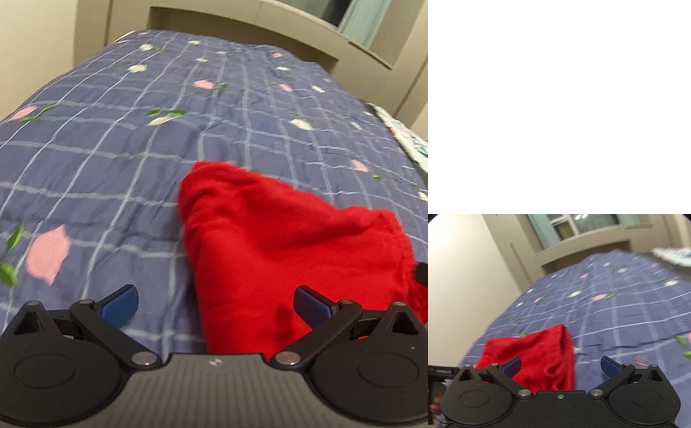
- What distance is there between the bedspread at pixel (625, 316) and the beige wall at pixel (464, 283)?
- I'd say 160.9 cm.
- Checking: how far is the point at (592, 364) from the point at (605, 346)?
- Approximately 3.8 cm.
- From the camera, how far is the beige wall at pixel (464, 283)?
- I'd say 104.7 cm.
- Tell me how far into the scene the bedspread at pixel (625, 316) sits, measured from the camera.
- Roughly 22.6 cm from the viewpoint.
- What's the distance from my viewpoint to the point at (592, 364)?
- About 18.2 cm from the camera.
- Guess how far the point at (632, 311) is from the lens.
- 22.7 cm, roughly.
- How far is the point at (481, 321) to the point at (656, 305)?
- That's roughly 157.2 cm.
